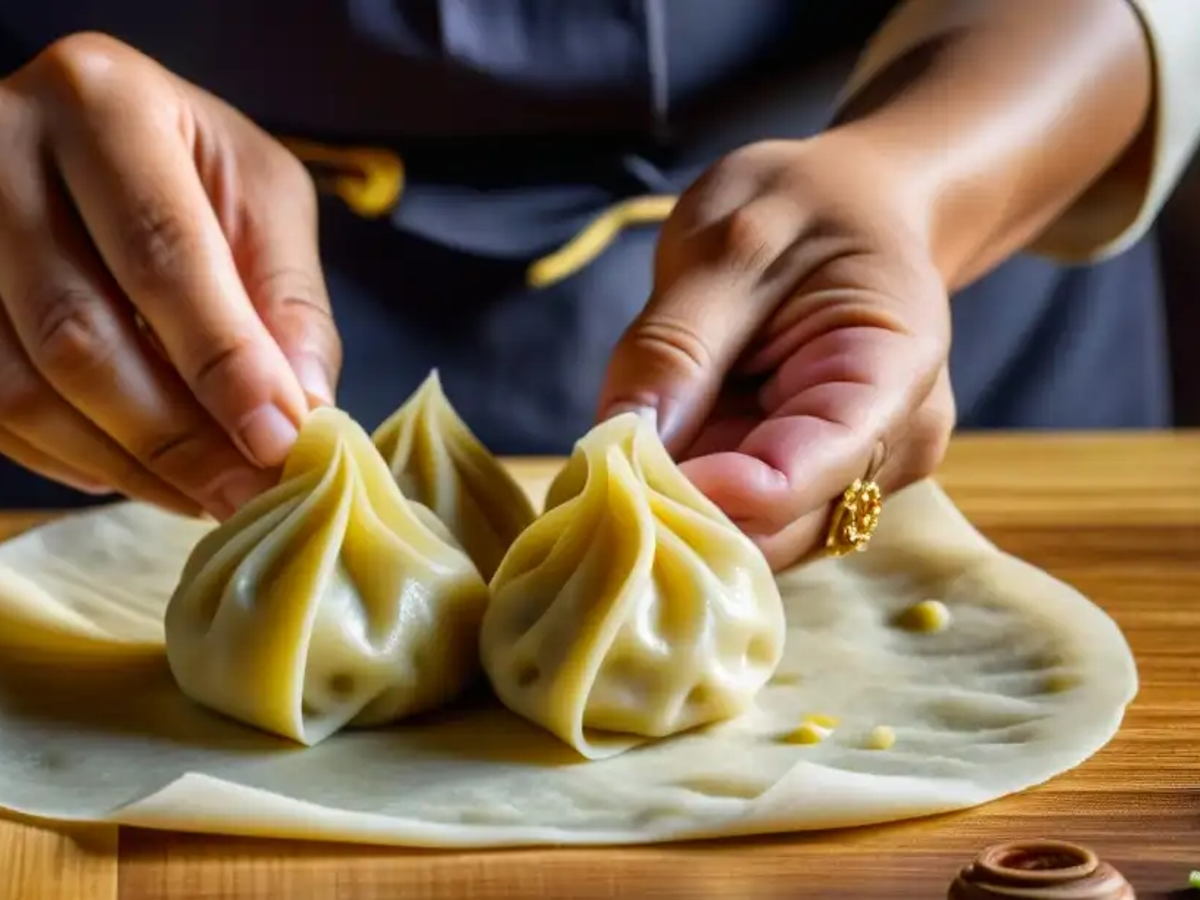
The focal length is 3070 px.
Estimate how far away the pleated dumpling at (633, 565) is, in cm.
46.5
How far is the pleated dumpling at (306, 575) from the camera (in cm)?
47.0
